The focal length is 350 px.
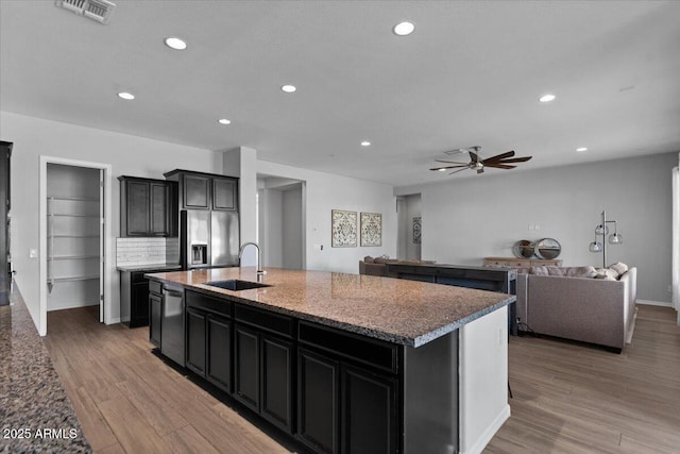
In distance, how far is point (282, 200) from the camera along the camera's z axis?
9492 millimetres

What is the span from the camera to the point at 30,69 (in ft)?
10.2

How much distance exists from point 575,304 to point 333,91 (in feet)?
11.9

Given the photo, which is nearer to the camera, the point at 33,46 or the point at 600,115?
the point at 33,46

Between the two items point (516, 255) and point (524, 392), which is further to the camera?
point (516, 255)

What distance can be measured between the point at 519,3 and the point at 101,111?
4409 mm

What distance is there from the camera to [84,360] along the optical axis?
11.6 feet

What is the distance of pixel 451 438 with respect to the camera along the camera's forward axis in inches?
74.2

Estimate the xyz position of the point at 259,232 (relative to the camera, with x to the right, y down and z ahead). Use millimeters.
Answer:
(-2080, 138, 9062)

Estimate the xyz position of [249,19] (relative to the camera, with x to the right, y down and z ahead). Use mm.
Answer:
(-630, -1437, 2424)

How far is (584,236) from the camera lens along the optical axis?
7195mm

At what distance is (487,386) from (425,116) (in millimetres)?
3208

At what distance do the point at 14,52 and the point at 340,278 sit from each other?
3271 mm

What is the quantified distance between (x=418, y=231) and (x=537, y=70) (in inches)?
335

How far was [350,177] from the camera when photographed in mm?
8922

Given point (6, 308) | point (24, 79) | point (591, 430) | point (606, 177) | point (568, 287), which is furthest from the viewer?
point (606, 177)

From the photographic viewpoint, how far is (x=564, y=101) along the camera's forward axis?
3.84m

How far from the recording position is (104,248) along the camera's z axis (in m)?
4.98

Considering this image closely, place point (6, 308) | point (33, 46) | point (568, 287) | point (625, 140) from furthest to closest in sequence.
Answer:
point (625, 140) → point (568, 287) → point (33, 46) → point (6, 308)

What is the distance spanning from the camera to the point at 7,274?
6.97 feet

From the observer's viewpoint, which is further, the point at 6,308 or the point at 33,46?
the point at 33,46

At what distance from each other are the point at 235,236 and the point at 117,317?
2.01 metres

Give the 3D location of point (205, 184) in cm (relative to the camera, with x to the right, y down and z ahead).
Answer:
(-206, -65, 536)
